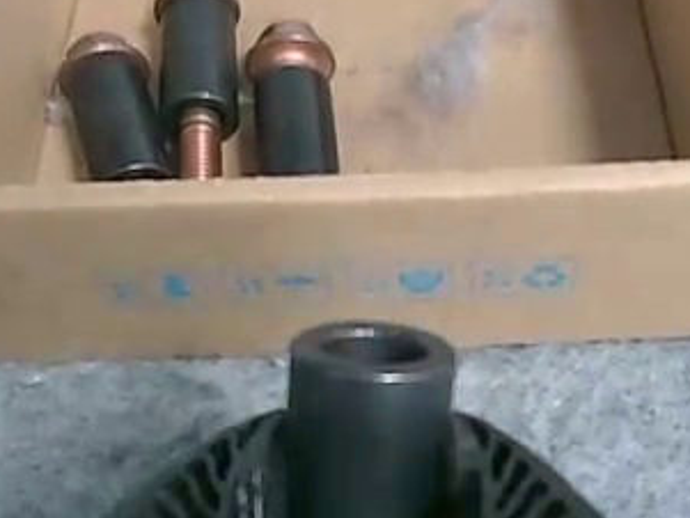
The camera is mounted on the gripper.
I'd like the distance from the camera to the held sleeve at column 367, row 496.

4.6 inches

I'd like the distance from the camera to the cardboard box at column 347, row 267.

7.2 inches

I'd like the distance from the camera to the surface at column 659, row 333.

7.9 inches

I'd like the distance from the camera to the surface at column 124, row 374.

8.2 inches

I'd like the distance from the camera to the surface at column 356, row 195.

6.6 inches

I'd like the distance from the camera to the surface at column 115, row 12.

10.7 inches

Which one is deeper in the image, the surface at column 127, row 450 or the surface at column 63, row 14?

The surface at column 63, row 14

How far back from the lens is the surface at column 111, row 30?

10.6 inches

